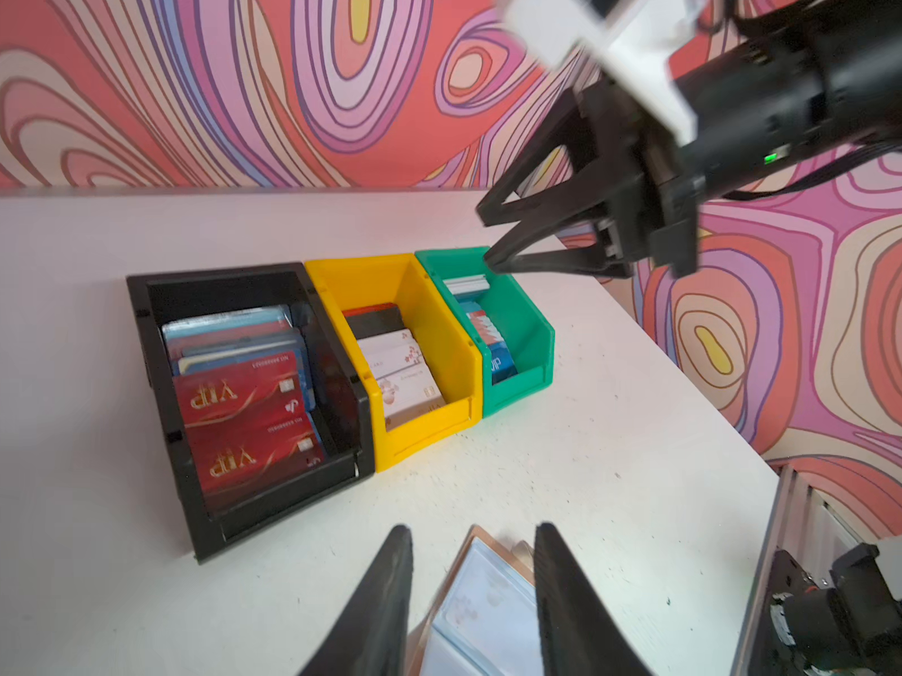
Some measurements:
Question: Left or right: which way must the jaws travel to line up with the credit cards? Answer in a sentence.
Answer: To reach the credit cards, the hand has to go left.

Question: Left or right: which way must the jaws travel to line up with the card holder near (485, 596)? Answer in a sentence.
Answer: To reach the card holder, the hand has to go right.

Question: Left or right: which way must the jaws travel to line up with the yellow bin near (426, 432)? Answer in a sentence.
Answer: To reach the yellow bin near (426, 432), the hand has to go left.

Question: Left or right: which way must the jaws travel to line up with the black bin near (162, 293)? Answer in a sentence.
Answer: To reach the black bin near (162, 293), the hand has to go left.

Question: Left or right: which way must the jaws travel to line up with the green bin near (520, 327)? Answer in a sentence.
Answer: To reach the green bin near (520, 327), the hand has to go right.

Question: Robot, how far forward along the tool axis is the credit cards from your fingertips? In mm, please. Answer in a sentence.
Answer: To be level with the credit cards, the gripper must still advance 184 mm.

